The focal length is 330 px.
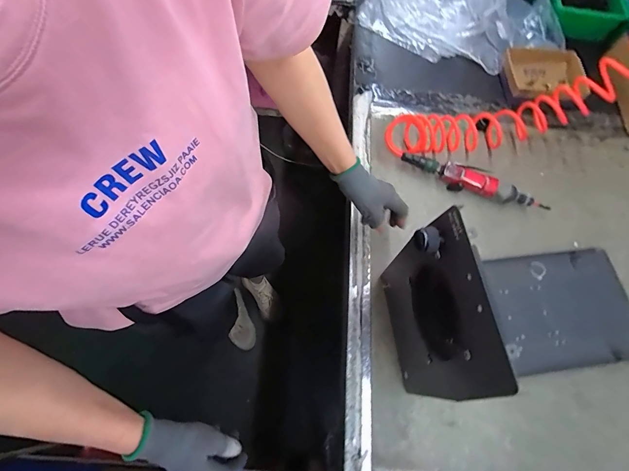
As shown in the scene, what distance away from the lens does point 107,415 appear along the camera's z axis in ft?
1.18

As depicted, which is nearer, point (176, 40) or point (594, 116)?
point (176, 40)

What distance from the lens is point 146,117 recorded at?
20.5cm

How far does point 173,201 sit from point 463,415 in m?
0.53

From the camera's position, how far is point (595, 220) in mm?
664

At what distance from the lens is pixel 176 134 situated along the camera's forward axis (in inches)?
8.99

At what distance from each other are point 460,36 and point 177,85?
33.90 inches

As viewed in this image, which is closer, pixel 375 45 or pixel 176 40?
pixel 176 40

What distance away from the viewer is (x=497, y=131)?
27.30 inches

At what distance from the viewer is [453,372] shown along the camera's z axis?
0.36 m

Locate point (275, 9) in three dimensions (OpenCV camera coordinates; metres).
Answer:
(-0.030, -0.178, 0.261)

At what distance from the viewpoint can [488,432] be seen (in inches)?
19.95

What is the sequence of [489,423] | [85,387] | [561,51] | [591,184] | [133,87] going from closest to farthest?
[133,87], [85,387], [489,423], [591,184], [561,51]

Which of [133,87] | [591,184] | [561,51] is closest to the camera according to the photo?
[133,87]

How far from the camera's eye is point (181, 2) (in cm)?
19.7

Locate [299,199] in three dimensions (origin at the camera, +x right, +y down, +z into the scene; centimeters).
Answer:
(-6.4, -15.0, 138.8)

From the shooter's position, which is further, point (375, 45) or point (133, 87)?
point (375, 45)

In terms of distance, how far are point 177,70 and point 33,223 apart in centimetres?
12.5

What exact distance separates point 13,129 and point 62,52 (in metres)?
0.05

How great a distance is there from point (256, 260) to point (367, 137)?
0.41 metres

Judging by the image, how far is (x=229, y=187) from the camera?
12.34 inches

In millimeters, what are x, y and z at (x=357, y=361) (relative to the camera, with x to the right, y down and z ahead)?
(69, 207, 539)

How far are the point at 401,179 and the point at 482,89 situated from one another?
34.7 centimetres
